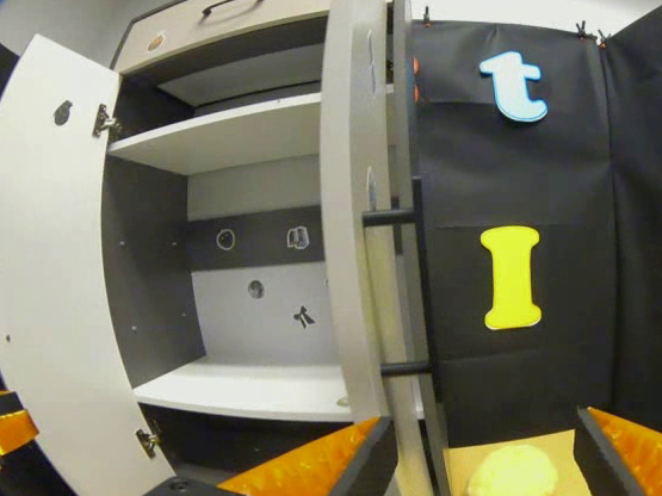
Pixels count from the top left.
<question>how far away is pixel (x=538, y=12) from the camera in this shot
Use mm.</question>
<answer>1051</answer>
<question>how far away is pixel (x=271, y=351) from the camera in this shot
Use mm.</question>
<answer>728</answer>
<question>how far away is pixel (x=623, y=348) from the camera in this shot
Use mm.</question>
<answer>791</answer>
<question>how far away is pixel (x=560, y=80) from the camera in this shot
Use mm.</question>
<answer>944</answer>
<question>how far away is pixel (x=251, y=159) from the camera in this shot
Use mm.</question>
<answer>721</answer>
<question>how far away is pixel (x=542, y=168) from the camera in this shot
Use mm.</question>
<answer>897</answer>
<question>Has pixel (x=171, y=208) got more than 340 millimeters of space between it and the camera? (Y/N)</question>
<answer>Y</answer>
